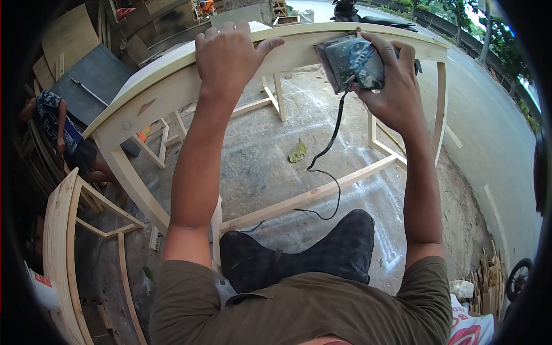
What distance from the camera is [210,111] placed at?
223 millimetres

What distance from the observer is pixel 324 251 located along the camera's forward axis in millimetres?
595

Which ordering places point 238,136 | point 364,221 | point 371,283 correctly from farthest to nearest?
point 238,136 > point 371,283 > point 364,221

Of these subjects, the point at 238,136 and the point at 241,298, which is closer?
the point at 241,298

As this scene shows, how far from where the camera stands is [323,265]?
21.36 inches

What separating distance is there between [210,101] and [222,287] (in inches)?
37.74

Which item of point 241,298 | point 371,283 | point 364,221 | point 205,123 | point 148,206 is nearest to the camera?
point 205,123

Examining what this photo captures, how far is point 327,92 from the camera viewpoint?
5.033ft

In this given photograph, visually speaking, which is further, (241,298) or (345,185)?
(345,185)

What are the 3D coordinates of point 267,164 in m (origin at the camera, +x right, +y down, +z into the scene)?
(-0.068, -0.049, 1.164)

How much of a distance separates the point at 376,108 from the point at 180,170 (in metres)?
0.316

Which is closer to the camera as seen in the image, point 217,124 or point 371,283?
point 217,124

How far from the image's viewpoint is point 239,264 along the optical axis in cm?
57.2

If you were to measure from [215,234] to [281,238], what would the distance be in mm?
350

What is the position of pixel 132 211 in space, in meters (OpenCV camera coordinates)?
(-1.222, 0.331, 1.075)

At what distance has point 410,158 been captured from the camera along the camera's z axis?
0.754 ft

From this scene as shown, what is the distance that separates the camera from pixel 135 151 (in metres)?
1.394

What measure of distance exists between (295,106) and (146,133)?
5.317ft

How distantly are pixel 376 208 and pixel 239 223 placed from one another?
30.20 inches

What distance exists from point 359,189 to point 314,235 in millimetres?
393

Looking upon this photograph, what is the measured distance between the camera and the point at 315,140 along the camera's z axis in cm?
122.5

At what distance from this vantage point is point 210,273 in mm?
241

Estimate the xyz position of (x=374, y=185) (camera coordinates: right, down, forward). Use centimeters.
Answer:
(60.4, 8.5, 99.5)
